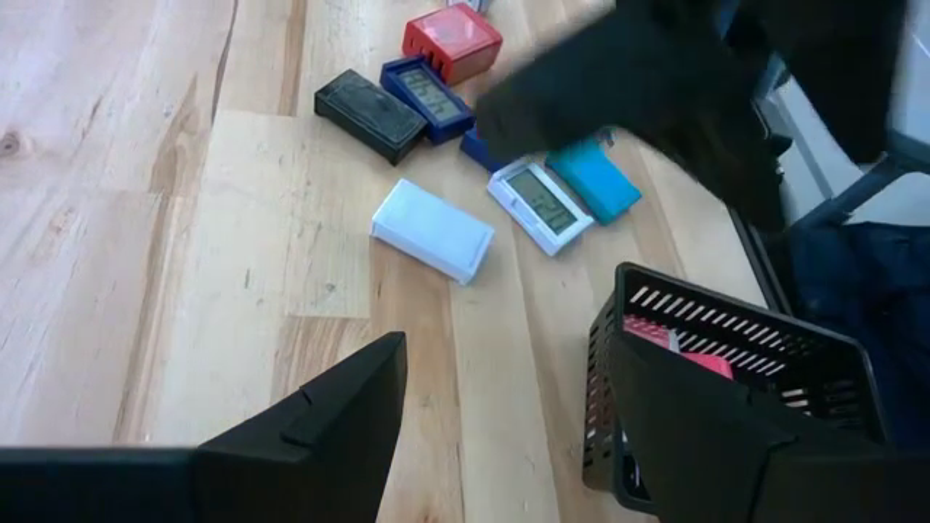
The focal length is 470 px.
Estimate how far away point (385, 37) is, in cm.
34.1
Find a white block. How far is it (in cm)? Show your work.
Pixel: (433, 231)
Edges: (383, 204), (483, 258)
Apparent size = sqrt((483 - 383)^2 + (258 - 204)^2) = 114 px
Actual size: about 6.1 cm
Depth = focal length * actual size / apparent size = 470 * 6.1 / 114 = 25.1 cm
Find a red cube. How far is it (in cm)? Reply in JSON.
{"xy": [451, 35], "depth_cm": 32.2}
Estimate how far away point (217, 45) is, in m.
0.291
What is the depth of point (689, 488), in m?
0.076
